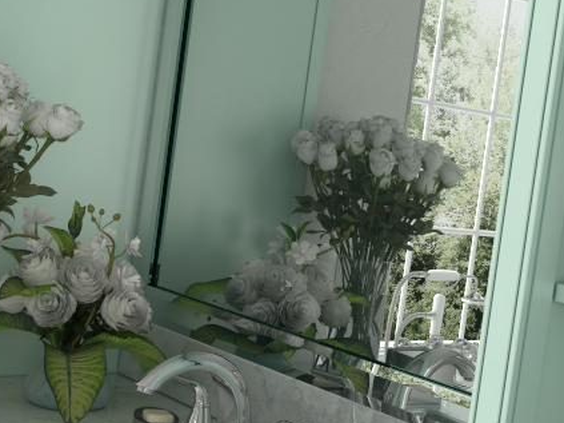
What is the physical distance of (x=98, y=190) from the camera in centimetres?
255

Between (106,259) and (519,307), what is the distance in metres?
1.34

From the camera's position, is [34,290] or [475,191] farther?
[34,290]

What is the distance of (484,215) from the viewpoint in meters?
1.80

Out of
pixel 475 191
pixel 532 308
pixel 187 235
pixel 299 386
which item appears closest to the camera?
pixel 532 308

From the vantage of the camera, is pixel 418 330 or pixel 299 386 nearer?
pixel 418 330

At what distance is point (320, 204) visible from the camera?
6.98 feet

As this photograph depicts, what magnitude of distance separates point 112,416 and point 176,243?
0.42 m

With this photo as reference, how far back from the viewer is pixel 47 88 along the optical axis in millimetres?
2450

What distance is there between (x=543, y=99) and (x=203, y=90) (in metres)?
1.38

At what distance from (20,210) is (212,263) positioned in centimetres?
41

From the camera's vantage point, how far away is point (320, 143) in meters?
2.14

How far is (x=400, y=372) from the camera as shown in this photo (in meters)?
1.91

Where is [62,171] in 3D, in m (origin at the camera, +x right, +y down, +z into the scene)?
(-0.45, -0.08, 2.49)

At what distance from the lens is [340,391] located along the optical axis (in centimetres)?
203

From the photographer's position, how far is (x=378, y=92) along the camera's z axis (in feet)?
6.63

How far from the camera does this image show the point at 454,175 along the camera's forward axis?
1.86 metres

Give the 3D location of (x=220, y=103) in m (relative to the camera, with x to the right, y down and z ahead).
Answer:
(-0.12, -0.22, 2.41)

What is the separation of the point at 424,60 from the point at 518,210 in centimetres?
80

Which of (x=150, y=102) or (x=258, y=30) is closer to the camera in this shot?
(x=258, y=30)

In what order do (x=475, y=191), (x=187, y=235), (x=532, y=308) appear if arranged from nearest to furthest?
(x=532, y=308) → (x=475, y=191) → (x=187, y=235)

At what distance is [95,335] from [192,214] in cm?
33

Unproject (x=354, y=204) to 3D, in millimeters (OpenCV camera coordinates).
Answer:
(126, -12, 2053)
